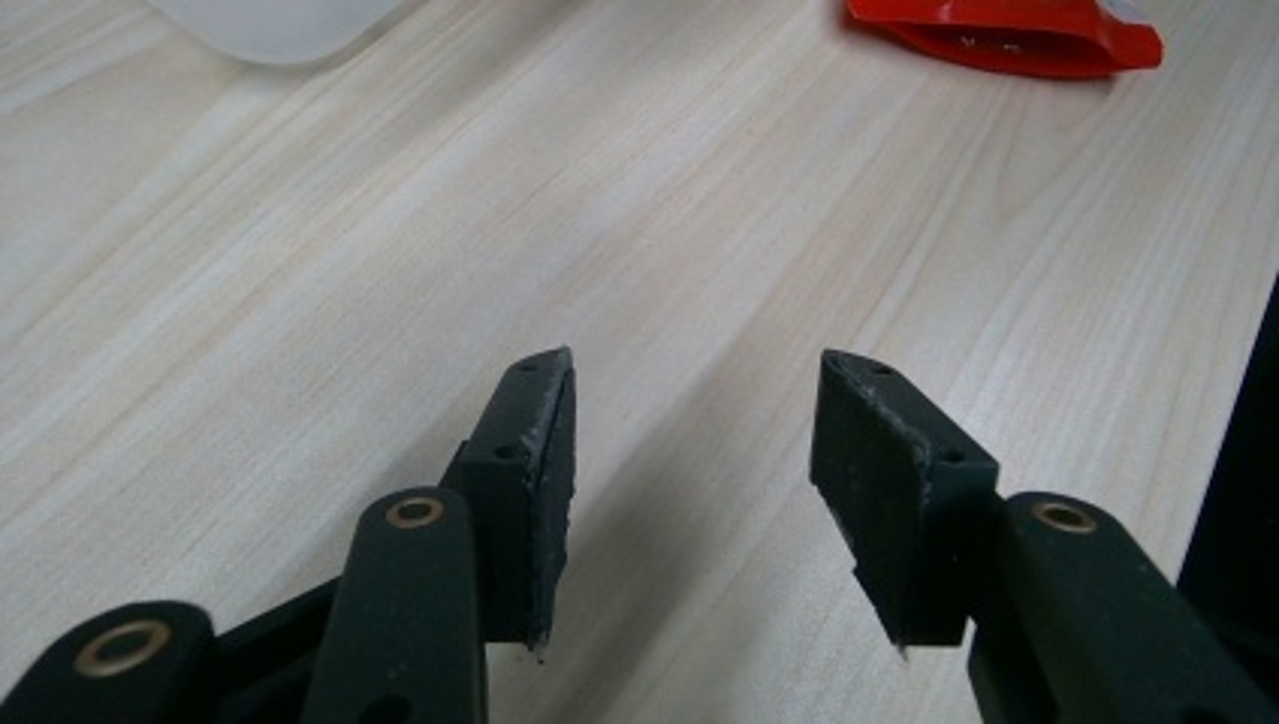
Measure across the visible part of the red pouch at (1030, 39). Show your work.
True size ≈ 7.2 cm
Edge pixels: (900, 39), (1156, 39)
Size in the image = 1156 - 900 = 256 px
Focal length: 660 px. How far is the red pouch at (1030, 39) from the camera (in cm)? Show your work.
Distance from the camera = focal length · true size / size in the image = 660 · 7.2 / 256 = 18.6 cm
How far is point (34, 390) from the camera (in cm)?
12.5
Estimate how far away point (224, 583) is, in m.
0.12
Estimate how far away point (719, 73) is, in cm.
17.5
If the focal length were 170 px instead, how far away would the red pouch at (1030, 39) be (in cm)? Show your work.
Distance from the camera = focal length · true size / size in the image = 170 · 7.2 / 256 = 4.8 cm
